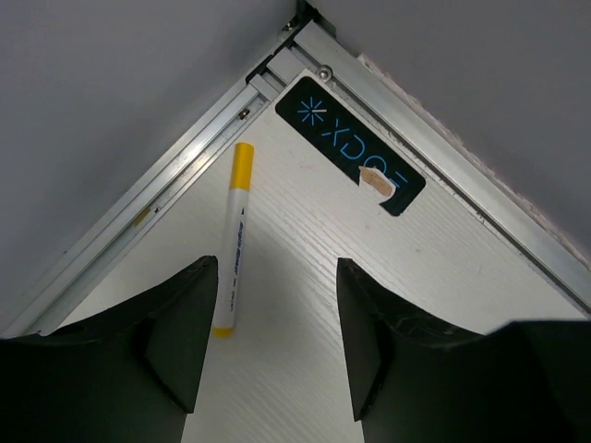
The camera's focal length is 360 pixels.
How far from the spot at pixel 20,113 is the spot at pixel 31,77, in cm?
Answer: About 1.8 centimetres, straight-line.
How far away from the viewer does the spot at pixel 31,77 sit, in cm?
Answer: Depth: 14.5 centimetres.
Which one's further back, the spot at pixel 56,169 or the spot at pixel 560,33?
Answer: The spot at pixel 56,169.
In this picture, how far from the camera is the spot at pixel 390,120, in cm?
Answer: 27.3 centimetres or so.
